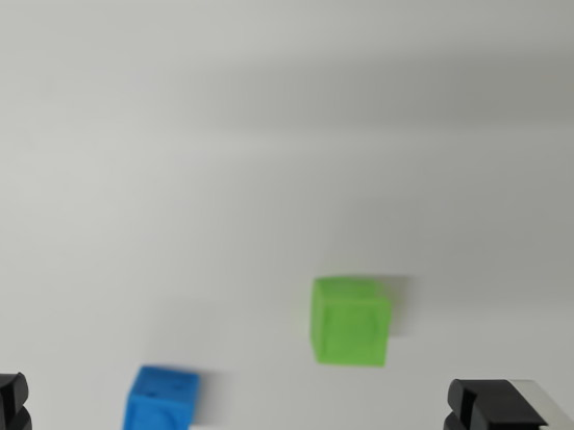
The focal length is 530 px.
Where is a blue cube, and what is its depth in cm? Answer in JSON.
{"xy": [163, 396], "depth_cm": 43.9}
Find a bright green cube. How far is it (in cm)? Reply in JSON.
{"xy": [350, 307], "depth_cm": 41.2}
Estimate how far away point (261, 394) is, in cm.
48.1
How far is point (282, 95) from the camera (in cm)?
41.6
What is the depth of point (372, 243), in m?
0.445
